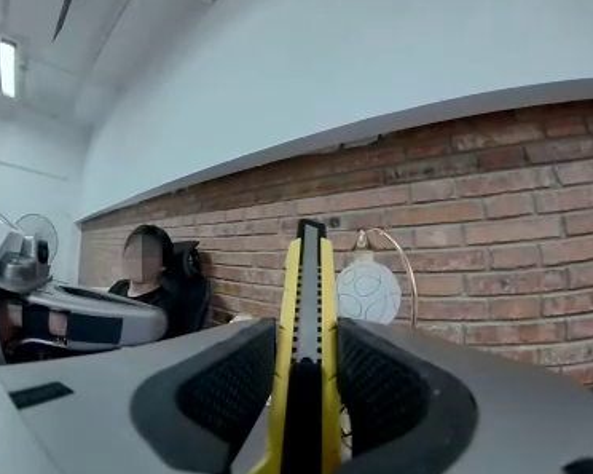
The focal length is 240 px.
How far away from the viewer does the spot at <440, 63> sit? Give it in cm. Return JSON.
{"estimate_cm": 40.1}

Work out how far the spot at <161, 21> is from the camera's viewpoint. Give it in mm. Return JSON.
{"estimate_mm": 1311}

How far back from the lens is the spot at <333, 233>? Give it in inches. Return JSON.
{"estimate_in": 27.4}

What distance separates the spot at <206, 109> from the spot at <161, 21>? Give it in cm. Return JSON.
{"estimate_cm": 135.4}

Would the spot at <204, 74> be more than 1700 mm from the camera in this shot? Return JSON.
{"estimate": false}

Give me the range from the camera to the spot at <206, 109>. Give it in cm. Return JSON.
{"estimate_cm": 91.7}

